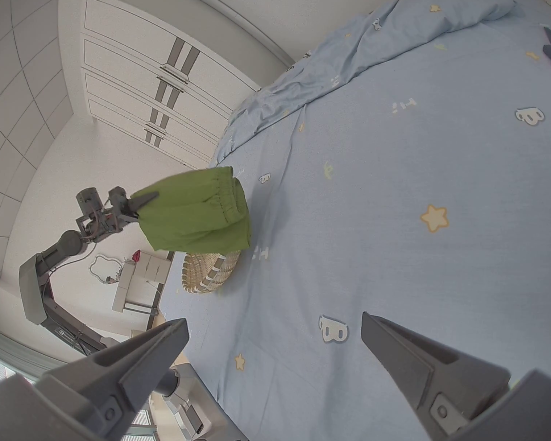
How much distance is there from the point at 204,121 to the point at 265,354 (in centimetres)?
176.6

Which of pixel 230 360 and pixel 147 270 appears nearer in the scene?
pixel 230 360

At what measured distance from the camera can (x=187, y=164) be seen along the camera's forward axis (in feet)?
7.488

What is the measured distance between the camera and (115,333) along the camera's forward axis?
2.227 metres

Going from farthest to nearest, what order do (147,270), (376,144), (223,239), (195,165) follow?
(147,270) > (195,165) > (223,239) > (376,144)

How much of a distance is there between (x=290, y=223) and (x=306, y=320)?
7.67 inches

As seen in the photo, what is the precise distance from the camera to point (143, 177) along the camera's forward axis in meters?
2.382

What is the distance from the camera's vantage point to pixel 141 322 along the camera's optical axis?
2.562 metres

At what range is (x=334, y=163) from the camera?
0.372 m

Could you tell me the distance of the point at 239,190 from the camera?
44.2cm

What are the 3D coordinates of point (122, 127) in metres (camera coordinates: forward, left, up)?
(1.697, 1.787, 1.121)

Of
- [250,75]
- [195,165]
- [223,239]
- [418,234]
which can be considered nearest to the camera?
[418,234]

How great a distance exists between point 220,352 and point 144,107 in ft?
6.724

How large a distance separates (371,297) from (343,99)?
485 mm

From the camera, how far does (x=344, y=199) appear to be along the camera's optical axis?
1.044 ft

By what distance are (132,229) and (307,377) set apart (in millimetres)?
3468

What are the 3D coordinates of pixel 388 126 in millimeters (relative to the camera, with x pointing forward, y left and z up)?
(302, -211, 177)

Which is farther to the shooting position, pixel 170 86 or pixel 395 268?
pixel 170 86

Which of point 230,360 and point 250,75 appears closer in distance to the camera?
point 230,360

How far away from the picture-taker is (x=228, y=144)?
0.969 metres

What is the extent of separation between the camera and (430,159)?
223 mm

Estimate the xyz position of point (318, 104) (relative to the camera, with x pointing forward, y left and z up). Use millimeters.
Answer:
(520, -134, 353)

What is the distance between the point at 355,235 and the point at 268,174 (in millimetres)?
360
